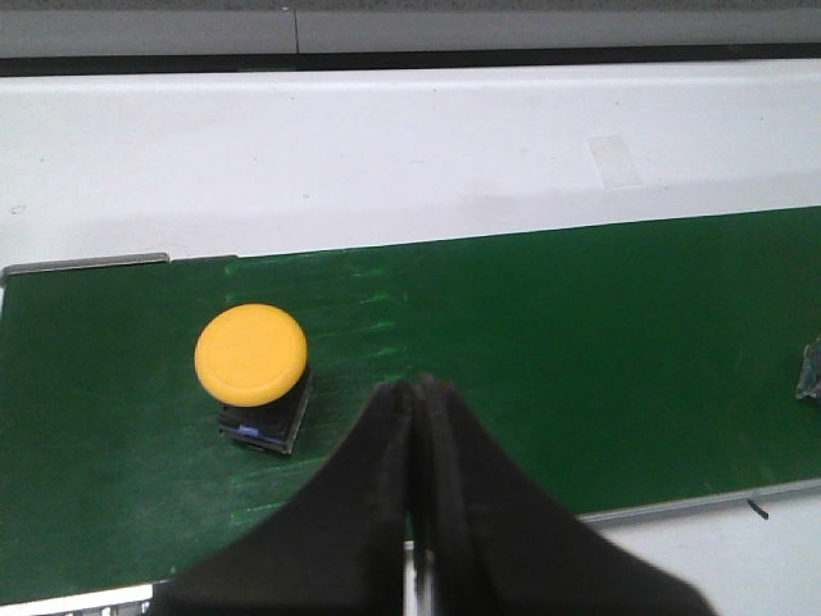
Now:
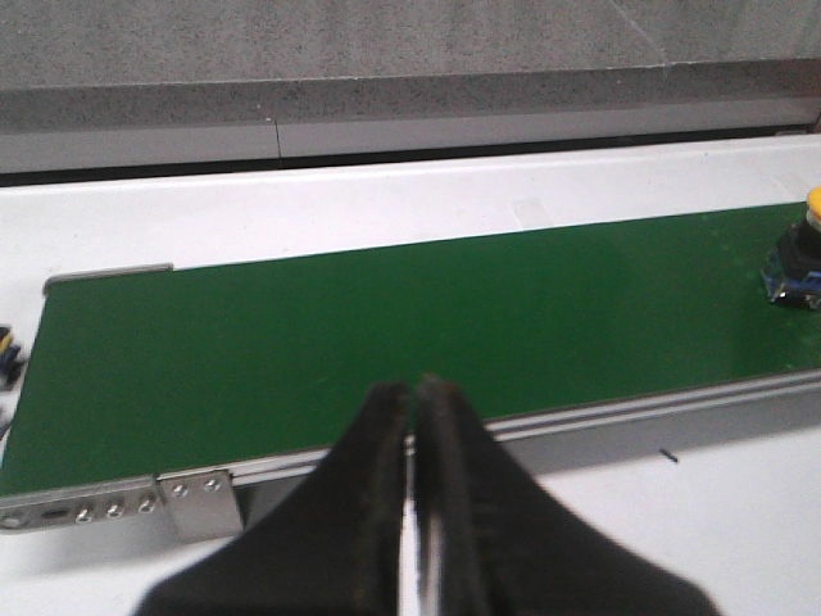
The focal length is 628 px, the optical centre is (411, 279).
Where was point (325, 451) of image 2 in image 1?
hidden
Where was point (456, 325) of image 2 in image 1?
[529, 364]
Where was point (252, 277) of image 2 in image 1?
[269, 276]
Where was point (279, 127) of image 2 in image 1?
[297, 16]
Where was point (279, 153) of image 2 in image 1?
[296, 48]
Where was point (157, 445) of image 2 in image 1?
[153, 536]
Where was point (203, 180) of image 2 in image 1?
[201, 81]
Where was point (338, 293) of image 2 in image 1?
[379, 306]
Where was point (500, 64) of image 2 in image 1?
out of view
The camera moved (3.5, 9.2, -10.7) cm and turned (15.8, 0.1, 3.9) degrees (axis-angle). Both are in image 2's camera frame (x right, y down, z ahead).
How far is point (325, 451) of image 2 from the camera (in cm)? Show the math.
Same point in image 1: hidden, so can't triangulate
Depth by eye ≈ 32.6 cm
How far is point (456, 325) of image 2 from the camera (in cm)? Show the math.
Same point in image 1: (529, 364)
Lens distortion: small
Corrected for the turn = (529, 364) rotated by (-15.8, -0.1, -3.9) degrees = (549, 543)
Disparity in y = 543 - 325 = 218 px
Pixels from centre = 543 - 279 = 264 px
Depth = (focal length · move down - pixels from centre · move ahead) / disparity = (628 · 9.2 - 264 · (-10.7)) / 218 = (5777.6 - (-2824.8)) / 218 = 8602.4 / 218 = 39.5 cm
